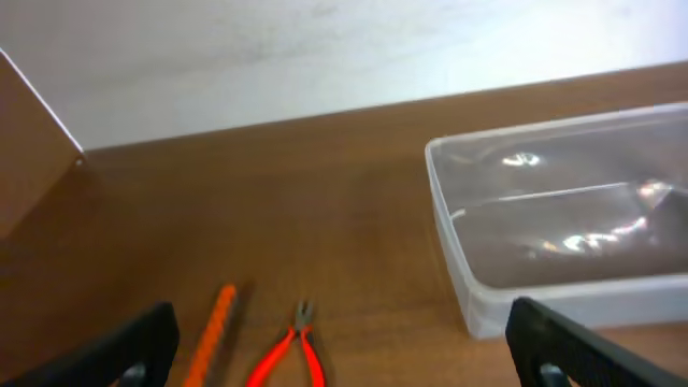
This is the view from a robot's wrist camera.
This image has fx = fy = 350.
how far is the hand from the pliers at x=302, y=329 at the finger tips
Around 26.8cm, I'd say.
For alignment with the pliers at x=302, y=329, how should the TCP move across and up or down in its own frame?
It's 4.2cm to the left and 19.6cm down.
